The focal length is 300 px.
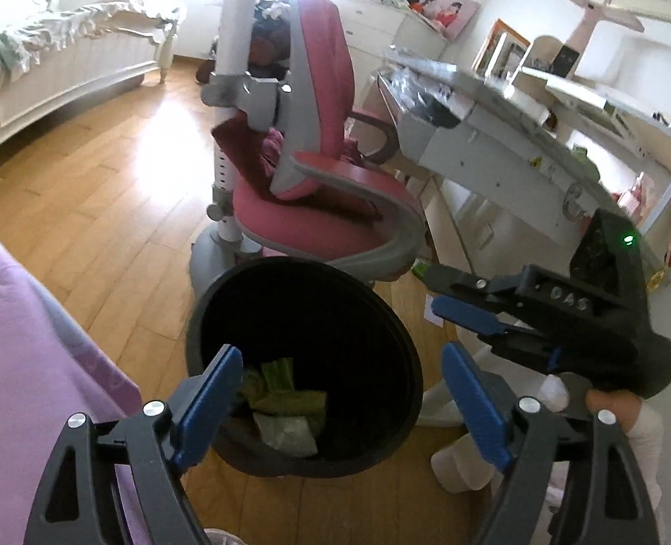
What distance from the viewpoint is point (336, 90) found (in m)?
0.39

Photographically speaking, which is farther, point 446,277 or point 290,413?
point 290,413

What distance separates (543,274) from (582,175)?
9.39 inches

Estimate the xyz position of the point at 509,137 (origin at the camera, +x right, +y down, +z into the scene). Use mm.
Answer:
(184, -143, 255)

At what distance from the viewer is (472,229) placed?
112.7 centimetres

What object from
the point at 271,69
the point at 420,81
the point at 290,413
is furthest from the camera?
the point at 271,69

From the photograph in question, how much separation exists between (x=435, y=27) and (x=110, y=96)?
2.45 meters

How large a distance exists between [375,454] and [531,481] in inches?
9.67

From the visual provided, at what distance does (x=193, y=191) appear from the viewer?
3.763ft

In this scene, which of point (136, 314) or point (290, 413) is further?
point (136, 314)

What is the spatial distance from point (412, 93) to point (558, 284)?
1.317 feet

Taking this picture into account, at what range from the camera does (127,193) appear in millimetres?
976

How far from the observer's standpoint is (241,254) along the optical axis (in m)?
0.82

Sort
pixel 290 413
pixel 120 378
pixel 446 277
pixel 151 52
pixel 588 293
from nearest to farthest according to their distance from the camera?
pixel 588 293, pixel 446 277, pixel 120 378, pixel 290 413, pixel 151 52

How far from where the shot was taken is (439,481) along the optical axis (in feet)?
2.14

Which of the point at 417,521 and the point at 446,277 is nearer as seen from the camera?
the point at 446,277

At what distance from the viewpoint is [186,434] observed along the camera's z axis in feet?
0.22

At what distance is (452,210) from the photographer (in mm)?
1281

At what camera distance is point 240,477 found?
525mm

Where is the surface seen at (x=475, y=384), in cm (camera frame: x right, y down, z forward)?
(4.5, 3.6, 8.5)

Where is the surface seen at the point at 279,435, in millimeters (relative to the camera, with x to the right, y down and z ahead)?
(-96, 278, 454)

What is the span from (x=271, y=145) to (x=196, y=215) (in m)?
0.64

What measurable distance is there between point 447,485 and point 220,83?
3.681ft
